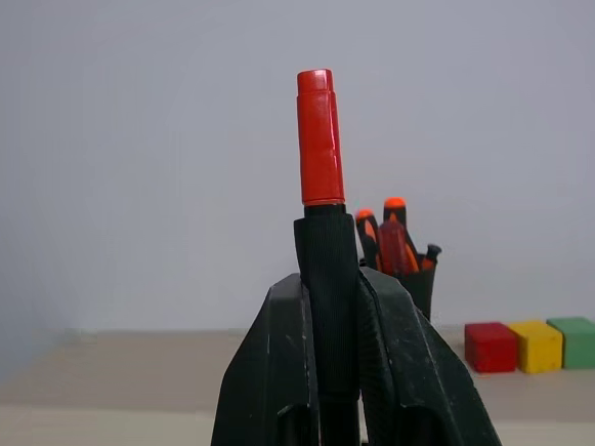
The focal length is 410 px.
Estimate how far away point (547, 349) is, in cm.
41.0
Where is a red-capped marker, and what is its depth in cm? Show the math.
Pixel: (319, 143)
Edges: (313, 70), (323, 204)
Size in pixels = √((323 − 313)² + (204 − 70)²) = 134 px
True size ≈ 3.4 cm
Distance from the camera = focal length × true size ÷ size in pixels = 410 × 3.4 ÷ 134 = 10.4 cm
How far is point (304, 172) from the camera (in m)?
0.099
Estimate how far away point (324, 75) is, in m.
0.099
